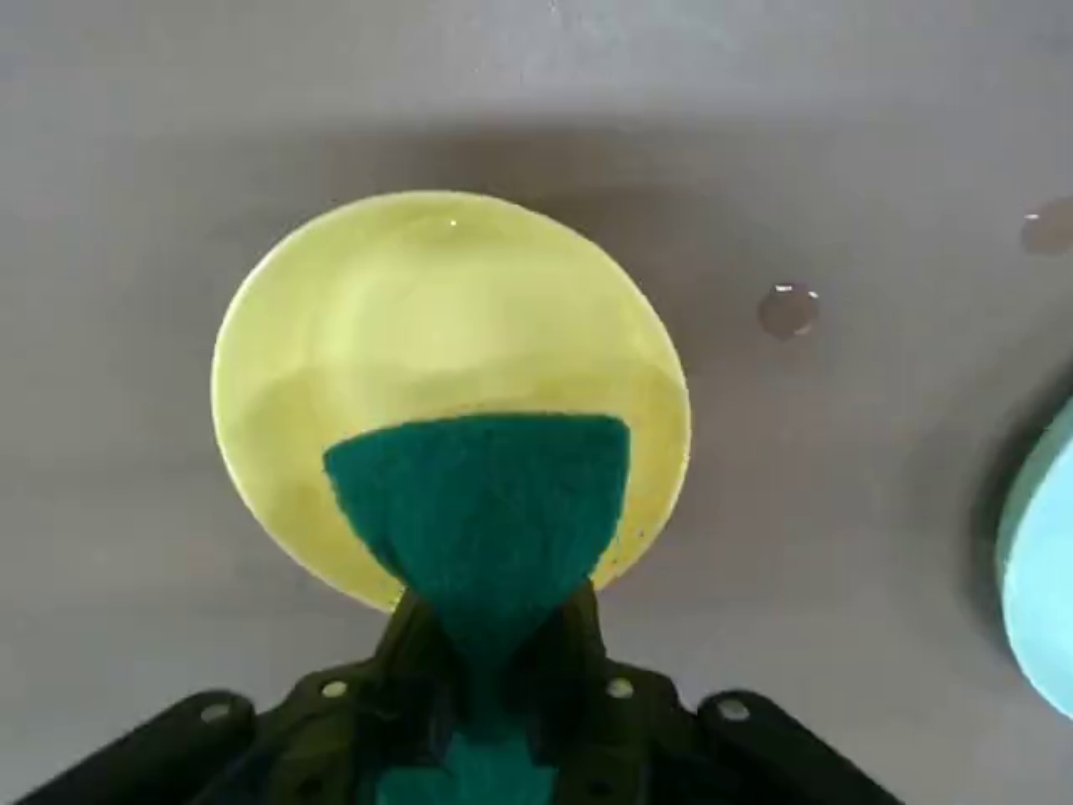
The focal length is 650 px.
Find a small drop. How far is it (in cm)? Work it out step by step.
Pixel: (788, 311)
Edge pixels: (758, 311), (817, 311)
Apparent span = 817 - 758 = 59 px
Physical span ≈ 1.7 cm
Depth = focal length * physical span / apparent span = 650 * 1.7 / 59 = 18.7 cm
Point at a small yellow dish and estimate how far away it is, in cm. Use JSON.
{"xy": [399, 309], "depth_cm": 18.7}
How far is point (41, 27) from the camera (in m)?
0.169
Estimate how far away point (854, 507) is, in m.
0.216
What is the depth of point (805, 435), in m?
0.206
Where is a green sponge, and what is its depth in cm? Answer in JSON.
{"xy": [490, 510], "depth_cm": 12.9}
